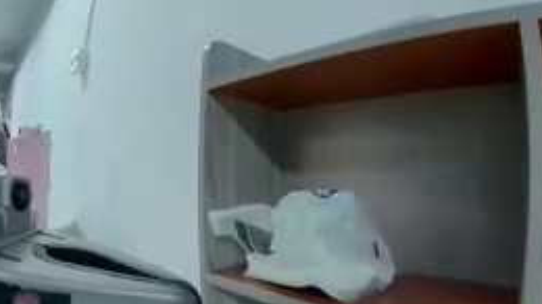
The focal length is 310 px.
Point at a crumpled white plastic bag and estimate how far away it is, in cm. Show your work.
Position in the image: (311, 244)
Edges: (289, 193), (312, 286)
Apparent size = sqrt((312 - 289)**2 + (286 - 193)**2) = 96 px
Actual size ~ 8.0 cm
Distance = focal length * actual size / apparent size = 310 * 8.0 / 96 = 25.8 cm
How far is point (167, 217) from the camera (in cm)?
63.6
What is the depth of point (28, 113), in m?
1.859
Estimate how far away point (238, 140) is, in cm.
36.8
